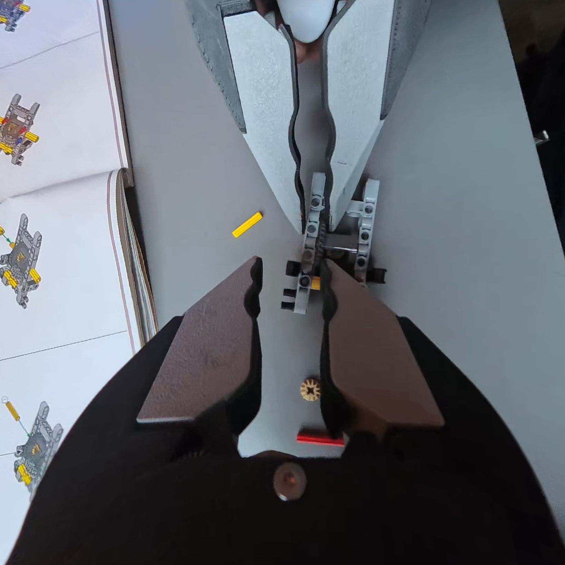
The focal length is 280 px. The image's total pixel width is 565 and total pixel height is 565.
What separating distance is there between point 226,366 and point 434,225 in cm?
16.1

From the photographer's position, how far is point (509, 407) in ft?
0.50

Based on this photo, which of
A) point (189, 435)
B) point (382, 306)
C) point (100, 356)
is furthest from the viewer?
point (100, 356)

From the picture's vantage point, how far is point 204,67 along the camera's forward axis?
22.2cm

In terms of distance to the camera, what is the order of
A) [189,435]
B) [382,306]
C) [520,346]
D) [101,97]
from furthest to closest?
1. [101,97]
2. [520,346]
3. [382,306]
4. [189,435]

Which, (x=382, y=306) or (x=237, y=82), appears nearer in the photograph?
(x=382, y=306)

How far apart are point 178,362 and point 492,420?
79 millimetres

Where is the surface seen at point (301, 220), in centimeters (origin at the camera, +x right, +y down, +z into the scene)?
(1.2, -3.6, 16.2)

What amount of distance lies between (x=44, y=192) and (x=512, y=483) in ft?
0.94

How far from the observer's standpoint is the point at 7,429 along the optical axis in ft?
0.65

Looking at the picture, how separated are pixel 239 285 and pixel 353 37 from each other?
10.7cm

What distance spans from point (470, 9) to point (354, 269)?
0.671ft

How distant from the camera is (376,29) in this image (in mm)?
108

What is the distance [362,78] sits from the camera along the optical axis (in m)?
0.12

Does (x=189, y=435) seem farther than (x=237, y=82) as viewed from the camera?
No

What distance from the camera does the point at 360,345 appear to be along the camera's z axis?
0.268 feet

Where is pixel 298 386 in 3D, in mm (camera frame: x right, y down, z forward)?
(11, 65, 173)

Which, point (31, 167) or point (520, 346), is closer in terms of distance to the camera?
point (520, 346)

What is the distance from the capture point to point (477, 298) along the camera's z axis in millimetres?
163

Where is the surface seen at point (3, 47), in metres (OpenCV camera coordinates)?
(-0.240, -0.203, 0.255)

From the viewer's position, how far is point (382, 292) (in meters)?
0.17

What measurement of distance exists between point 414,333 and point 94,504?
3.40 inches

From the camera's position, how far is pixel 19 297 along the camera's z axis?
20.7cm
